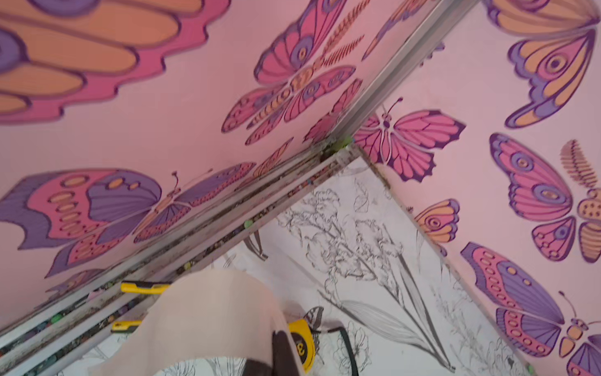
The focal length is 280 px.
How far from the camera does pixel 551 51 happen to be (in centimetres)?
37.1

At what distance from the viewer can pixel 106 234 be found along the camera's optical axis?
0.798ft

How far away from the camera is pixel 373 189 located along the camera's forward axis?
542 mm

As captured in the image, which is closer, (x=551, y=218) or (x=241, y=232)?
(x=241, y=232)

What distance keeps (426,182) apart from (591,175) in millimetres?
201

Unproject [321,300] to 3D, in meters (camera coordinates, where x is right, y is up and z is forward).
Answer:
(0.027, -0.150, 0.399)

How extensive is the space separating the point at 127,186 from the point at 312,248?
28.3 cm

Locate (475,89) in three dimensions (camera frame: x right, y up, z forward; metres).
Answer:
(0.251, 0.134, 0.435)

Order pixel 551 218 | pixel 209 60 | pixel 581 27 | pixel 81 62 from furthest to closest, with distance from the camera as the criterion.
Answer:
pixel 551 218, pixel 581 27, pixel 209 60, pixel 81 62

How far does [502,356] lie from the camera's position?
51.0 cm

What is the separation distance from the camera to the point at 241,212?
0.42m

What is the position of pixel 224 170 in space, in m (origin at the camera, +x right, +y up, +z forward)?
(-0.094, 0.019, 0.325)

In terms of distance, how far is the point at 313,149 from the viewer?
57.6 cm

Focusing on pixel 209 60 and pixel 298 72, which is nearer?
pixel 209 60

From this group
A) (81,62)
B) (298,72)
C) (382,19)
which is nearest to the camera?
(81,62)

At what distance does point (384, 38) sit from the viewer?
0.35 m

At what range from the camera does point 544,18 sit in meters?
0.36

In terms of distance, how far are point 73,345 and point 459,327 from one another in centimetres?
55.3

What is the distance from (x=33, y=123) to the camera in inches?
4.42

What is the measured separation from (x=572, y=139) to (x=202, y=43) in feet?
1.53

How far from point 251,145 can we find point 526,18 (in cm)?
36.7

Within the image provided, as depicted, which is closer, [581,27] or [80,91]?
[80,91]

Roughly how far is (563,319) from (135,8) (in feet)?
2.20
